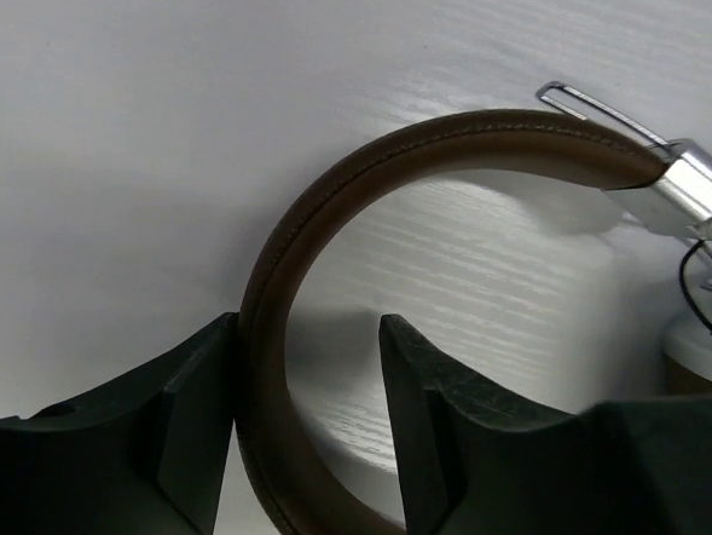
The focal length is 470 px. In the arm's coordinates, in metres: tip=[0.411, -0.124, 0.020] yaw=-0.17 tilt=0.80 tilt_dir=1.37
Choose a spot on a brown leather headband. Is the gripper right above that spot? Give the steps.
Brown leather headband: at (320, 518)
Going straight down, the gripper lands at: (310, 317)
Error right in the image: about 0.002 m
Error up in the image: about -0.054 m
Image right, in the arm's axes = (cos(yaw), sin(yaw)) = (cos(-0.17), sin(-0.17)) = (0.986, -0.169)
Image up, in the arm's axes = (-sin(yaw), cos(yaw)) = (0.169, 0.986)
Move = error right * image right + error up * image up = 0.002 * (0.986, -0.169) + (-0.054) * (0.169, 0.986) = (-0.007, -0.054) m
Target = tip + move = (0.411, -0.124) + (-0.007, -0.054) = (0.404, -0.178) m
Length of the move = sqrt((-0.007)^2 + (-0.054)^2) = 0.054 m
Lined up (within 0.02 m)? 0.054 >= 0.02, so no
